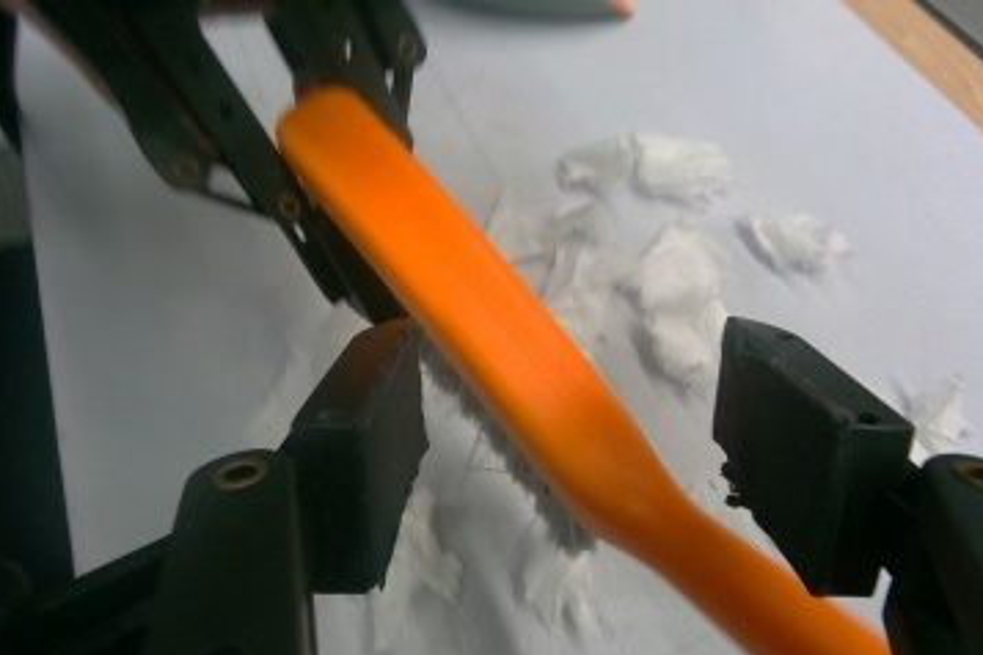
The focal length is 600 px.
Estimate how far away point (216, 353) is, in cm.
23.2
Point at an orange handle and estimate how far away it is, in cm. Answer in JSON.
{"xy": [485, 323], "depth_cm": 9.3}
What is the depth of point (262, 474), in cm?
6.6
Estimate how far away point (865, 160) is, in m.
0.334
